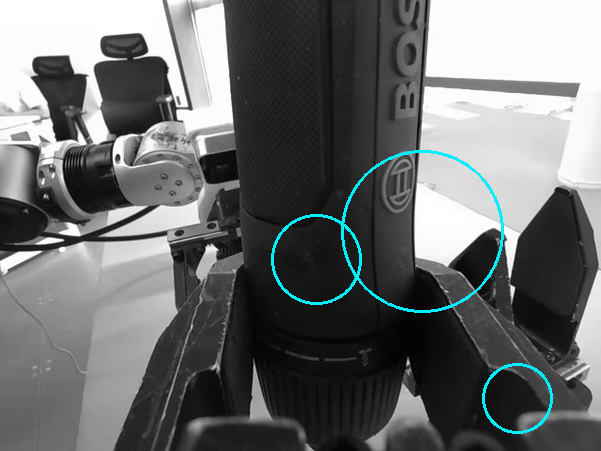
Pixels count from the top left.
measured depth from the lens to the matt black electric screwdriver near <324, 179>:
6.2 centimetres
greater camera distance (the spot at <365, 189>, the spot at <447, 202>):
The spot at <447, 202>
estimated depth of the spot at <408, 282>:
7.6 centimetres
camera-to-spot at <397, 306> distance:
7.5 centimetres
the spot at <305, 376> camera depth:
7.7 centimetres
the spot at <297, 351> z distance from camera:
7.6 centimetres
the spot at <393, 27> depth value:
5.8 centimetres
